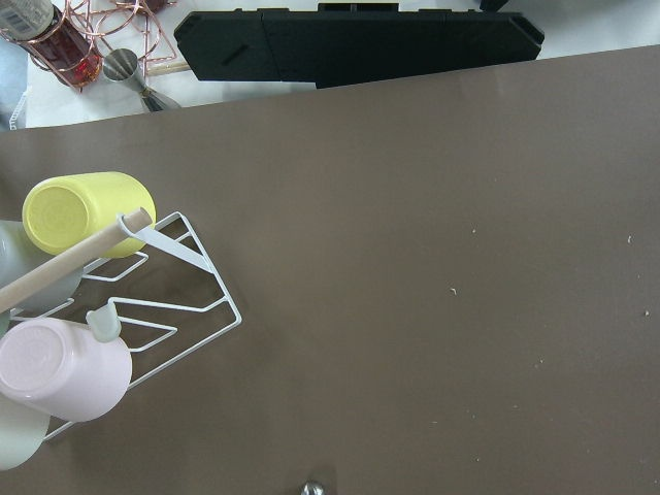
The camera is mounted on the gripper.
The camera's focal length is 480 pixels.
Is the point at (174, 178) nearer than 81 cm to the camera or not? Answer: Yes.
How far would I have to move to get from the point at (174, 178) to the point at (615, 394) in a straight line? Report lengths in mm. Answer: It's about 479 mm.
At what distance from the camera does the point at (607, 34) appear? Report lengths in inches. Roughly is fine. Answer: The depth is 25 in.
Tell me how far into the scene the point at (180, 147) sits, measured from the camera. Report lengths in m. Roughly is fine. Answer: It's about 0.52 m away.
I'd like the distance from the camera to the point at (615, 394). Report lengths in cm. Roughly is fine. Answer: Around 44 cm.
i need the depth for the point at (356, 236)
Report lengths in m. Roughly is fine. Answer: 0.48 m or so.
